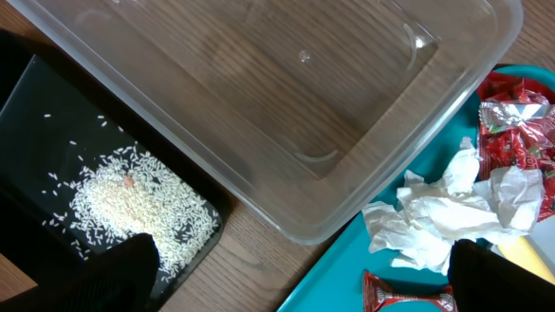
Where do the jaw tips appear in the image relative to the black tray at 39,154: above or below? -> below
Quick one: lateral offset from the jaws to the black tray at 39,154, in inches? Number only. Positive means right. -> -10.8
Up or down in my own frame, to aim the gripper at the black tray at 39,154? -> down
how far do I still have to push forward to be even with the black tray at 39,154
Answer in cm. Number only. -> 20.7
